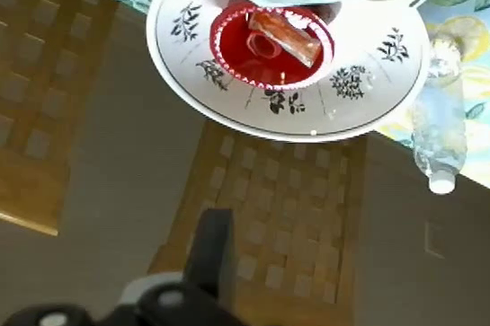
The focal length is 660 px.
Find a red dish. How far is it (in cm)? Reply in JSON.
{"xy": [255, 59], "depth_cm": 84.1}
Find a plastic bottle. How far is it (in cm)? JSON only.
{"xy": [440, 118], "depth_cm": 82.6}
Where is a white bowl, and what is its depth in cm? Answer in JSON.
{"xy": [174, 50], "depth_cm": 81.1}
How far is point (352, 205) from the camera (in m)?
1.277
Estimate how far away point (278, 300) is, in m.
1.100
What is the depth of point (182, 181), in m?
1.648
